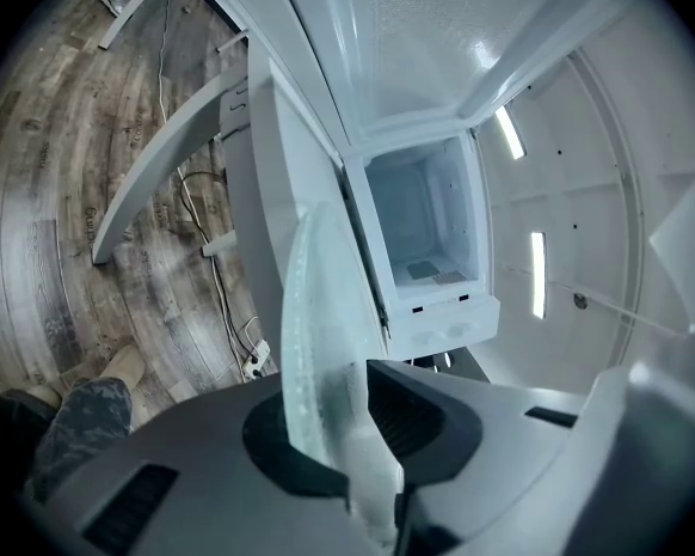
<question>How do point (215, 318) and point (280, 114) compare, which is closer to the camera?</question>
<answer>Point (280, 114).</answer>
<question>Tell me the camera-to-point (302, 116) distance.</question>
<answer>14.0 centimeters.</answer>
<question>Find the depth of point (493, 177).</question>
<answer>286.0 centimeters.</answer>
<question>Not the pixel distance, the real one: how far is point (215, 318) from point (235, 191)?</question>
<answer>84.5 centimeters.</answer>
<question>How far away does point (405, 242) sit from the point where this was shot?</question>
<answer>55.0 centimeters.</answer>
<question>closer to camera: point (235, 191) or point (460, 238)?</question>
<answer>Point (235, 191).</answer>
